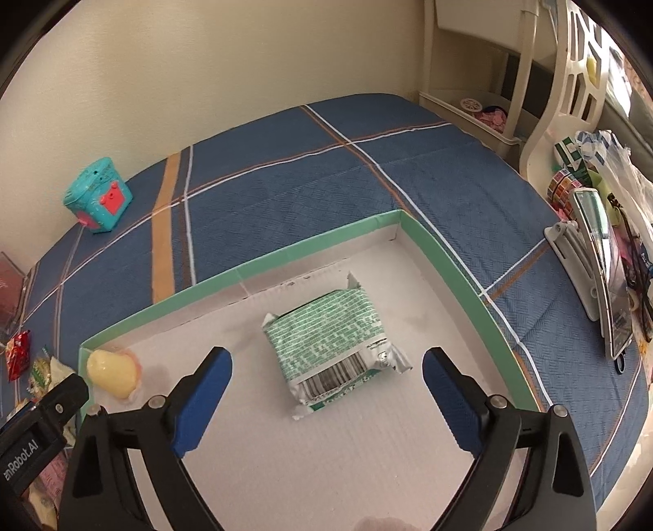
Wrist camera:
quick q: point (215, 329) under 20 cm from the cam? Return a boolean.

True

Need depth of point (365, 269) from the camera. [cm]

I'd say 18.2 cm.

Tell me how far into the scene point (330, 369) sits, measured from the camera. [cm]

About 12.1 cm.

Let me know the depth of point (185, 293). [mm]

Roughly 153 mm from the viewpoint.

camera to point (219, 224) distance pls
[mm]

It's about 219 mm away.

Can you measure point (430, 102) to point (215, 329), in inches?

Just about 20.6 in.

